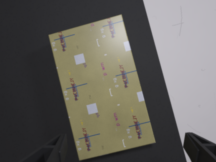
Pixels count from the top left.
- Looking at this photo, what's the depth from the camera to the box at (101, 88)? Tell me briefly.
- Approximately 20.7 cm.
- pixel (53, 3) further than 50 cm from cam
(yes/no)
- no
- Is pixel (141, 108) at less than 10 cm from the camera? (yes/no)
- no
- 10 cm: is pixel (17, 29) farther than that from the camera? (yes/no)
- yes
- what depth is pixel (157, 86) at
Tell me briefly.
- 23.0 cm from the camera.
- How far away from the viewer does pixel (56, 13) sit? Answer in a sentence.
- I'd estimate 24.3 cm.
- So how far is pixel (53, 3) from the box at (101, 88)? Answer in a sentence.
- My estimate is 13.3 cm.
